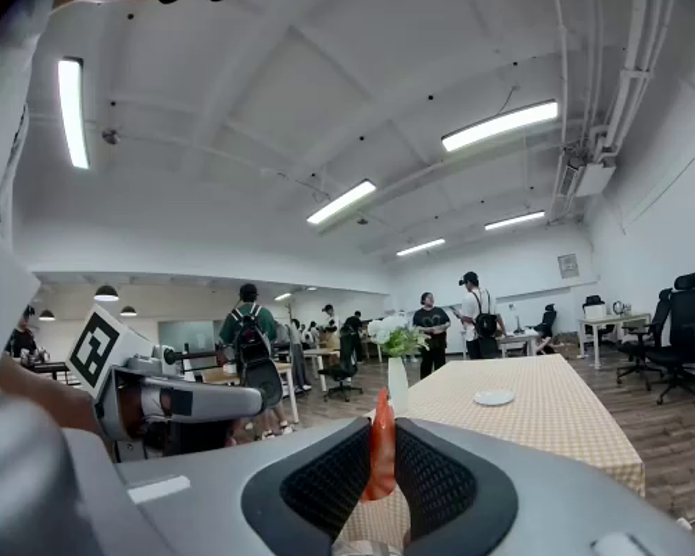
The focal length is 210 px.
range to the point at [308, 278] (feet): 14.3
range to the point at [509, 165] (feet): 8.9
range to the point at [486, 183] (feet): 10.7
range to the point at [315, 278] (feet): 14.6
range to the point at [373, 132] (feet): 8.6
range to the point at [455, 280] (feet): 16.8
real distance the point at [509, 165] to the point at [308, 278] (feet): 13.9
